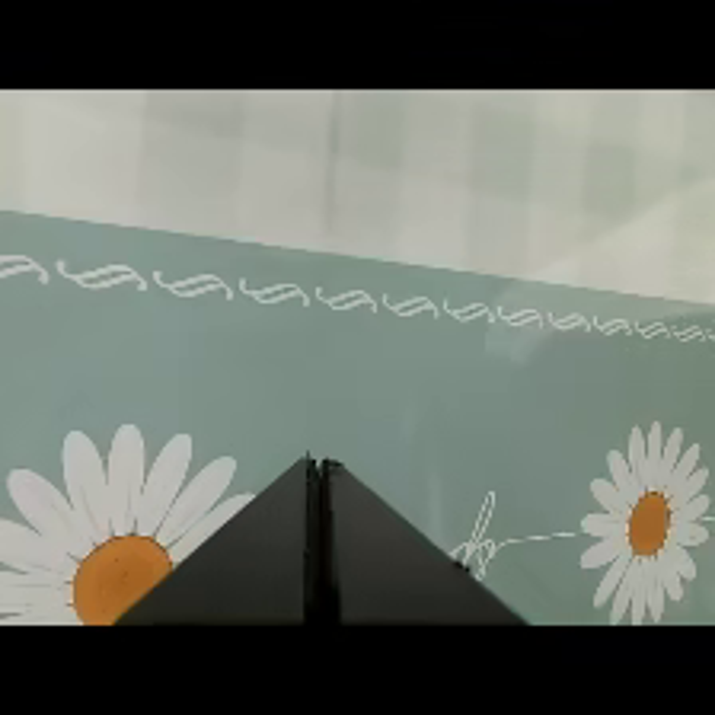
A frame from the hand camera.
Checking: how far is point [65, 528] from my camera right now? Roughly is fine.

The distance from the camera to point [65, 528] is 27 centimetres.

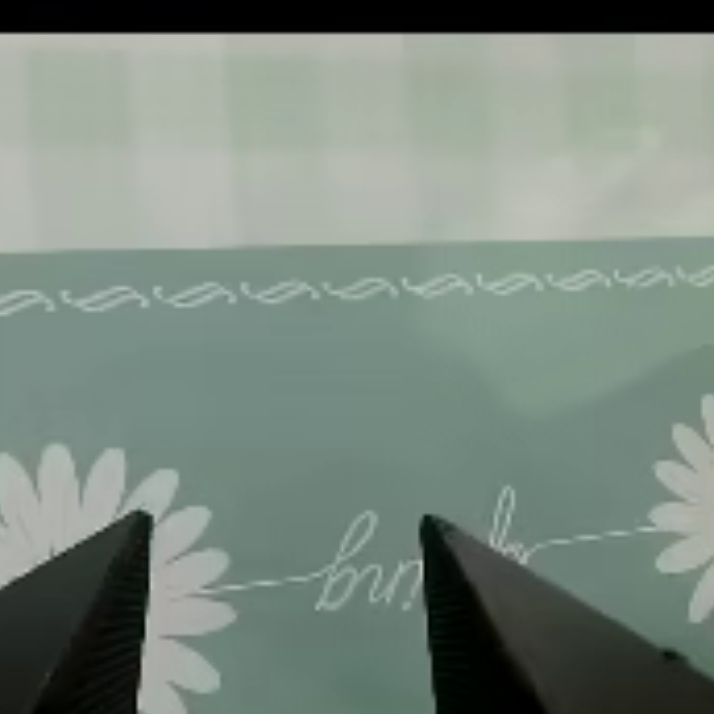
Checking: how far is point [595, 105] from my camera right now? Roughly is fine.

The distance from the camera to point [595, 105] is 46 centimetres.

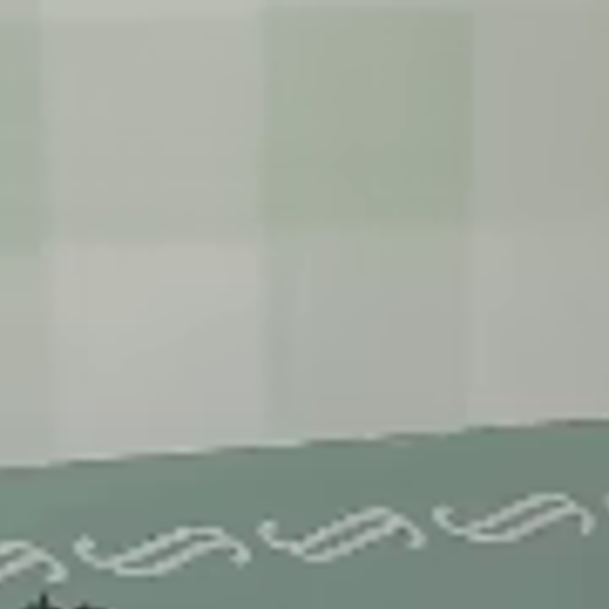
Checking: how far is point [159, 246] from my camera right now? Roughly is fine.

The distance from the camera to point [159, 246] is 29 centimetres.

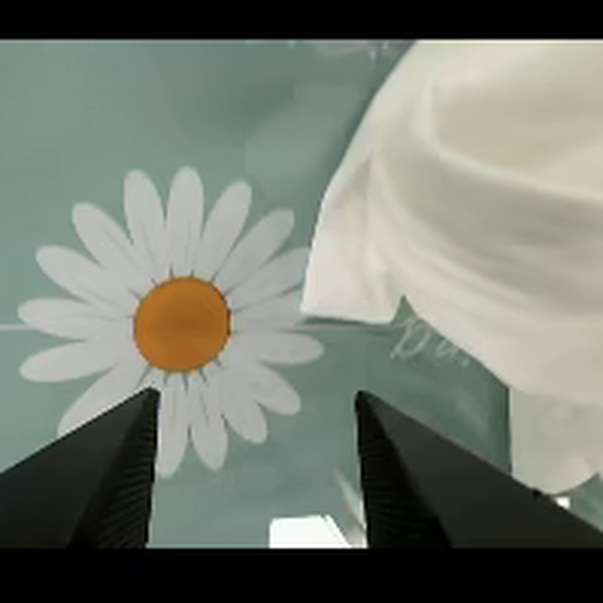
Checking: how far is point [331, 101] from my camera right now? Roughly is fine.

The distance from the camera to point [331, 101] is 29 centimetres.

